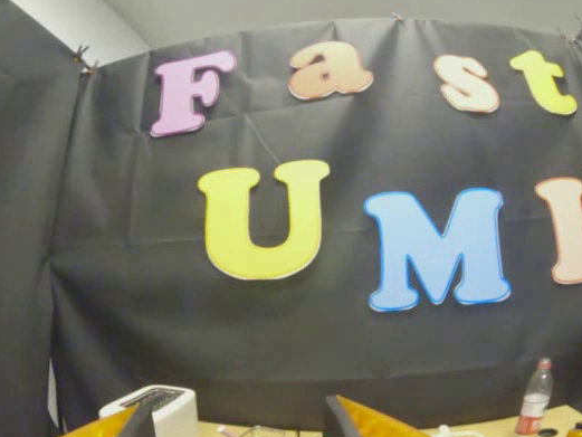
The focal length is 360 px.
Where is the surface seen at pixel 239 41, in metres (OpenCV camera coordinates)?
(-0.159, -0.754, 1.180)

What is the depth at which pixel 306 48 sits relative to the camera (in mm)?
1115

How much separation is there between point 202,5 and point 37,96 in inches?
78.85

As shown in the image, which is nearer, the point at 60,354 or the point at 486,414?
the point at 486,414

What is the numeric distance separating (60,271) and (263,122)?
2.699 ft

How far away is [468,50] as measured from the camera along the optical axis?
102.8 centimetres

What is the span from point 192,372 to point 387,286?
1.893 feet

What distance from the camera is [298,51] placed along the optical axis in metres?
1.117

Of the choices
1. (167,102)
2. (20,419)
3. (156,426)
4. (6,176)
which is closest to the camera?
(156,426)

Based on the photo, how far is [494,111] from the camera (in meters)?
0.955

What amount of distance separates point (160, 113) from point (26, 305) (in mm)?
828

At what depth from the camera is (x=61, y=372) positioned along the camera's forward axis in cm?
86.6

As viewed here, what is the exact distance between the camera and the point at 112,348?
0.890 m

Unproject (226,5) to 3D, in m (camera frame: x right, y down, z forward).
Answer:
(-0.415, -1.954, 2.354)

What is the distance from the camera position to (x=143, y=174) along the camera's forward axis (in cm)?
104.0

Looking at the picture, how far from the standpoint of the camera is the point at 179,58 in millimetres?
1193

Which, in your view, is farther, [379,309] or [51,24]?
[51,24]

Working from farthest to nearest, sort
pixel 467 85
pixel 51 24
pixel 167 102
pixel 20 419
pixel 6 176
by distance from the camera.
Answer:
pixel 51 24 > pixel 167 102 > pixel 467 85 > pixel 6 176 > pixel 20 419

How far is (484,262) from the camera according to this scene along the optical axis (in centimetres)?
83.9

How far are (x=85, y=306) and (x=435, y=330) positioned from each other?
0.996 m

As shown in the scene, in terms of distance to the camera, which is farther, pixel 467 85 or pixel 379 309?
pixel 467 85

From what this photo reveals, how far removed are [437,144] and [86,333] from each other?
121.4 centimetres

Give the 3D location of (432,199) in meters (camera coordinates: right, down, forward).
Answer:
(0.382, -0.064, 0.907)
